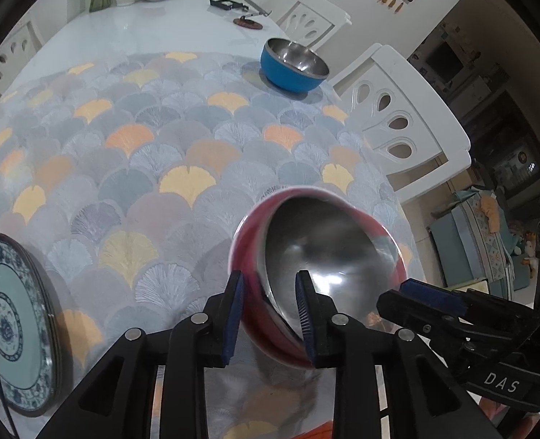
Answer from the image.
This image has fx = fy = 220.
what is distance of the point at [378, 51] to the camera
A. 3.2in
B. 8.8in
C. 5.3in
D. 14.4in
D. 14.4in
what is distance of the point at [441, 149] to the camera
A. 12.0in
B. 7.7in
A. 12.0in
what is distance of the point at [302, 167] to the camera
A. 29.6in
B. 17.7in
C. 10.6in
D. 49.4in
C. 10.6in
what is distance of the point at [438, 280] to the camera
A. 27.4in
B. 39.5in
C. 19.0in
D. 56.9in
D. 56.9in
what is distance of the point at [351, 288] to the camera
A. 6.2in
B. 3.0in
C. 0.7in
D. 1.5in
A. 6.2in
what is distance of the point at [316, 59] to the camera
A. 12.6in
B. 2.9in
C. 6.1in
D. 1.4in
A. 12.6in
